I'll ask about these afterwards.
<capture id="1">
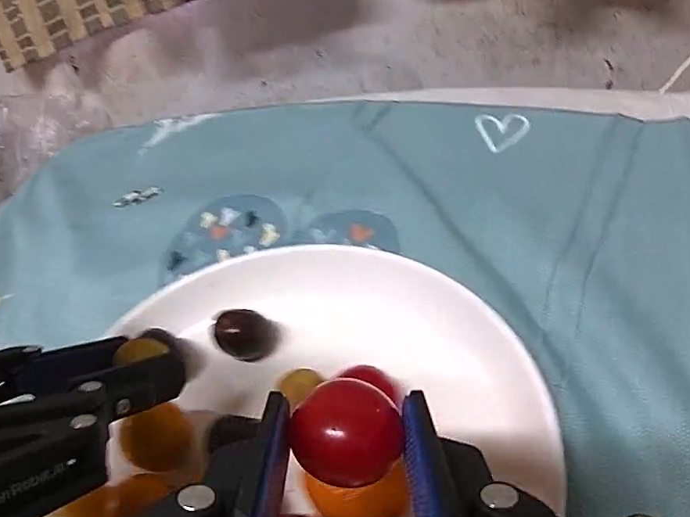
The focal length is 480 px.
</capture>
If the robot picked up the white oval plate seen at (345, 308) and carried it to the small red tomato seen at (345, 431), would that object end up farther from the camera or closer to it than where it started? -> closer
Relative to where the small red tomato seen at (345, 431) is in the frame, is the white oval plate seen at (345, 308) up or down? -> up
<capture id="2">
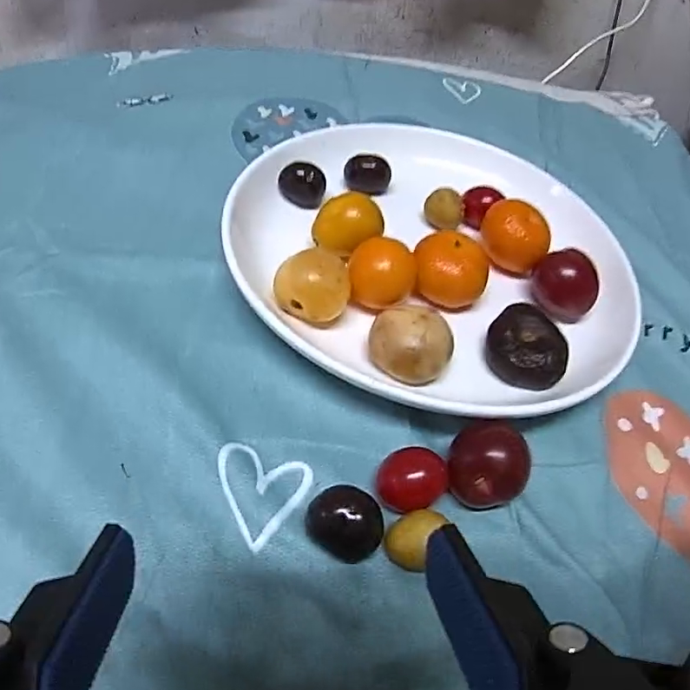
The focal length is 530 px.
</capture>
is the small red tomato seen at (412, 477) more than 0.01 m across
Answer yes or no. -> Yes
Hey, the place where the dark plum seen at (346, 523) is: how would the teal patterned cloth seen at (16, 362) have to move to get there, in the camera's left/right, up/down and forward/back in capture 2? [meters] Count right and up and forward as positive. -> (+0.165, -0.066, -0.061)
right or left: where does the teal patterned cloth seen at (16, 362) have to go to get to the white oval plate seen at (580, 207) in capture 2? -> right
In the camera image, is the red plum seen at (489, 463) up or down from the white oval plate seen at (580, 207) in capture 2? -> down
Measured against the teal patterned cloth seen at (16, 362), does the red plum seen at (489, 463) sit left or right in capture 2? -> right
